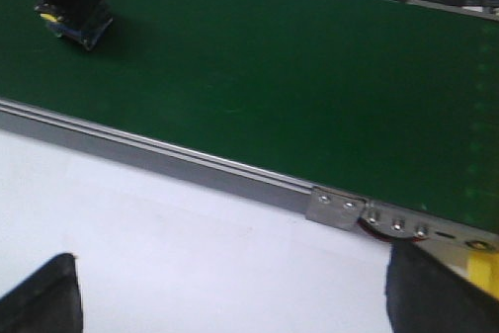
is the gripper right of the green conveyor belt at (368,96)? nope
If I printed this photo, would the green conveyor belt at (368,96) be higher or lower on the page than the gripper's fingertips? higher
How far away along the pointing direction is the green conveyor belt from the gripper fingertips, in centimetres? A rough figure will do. about 21 cm
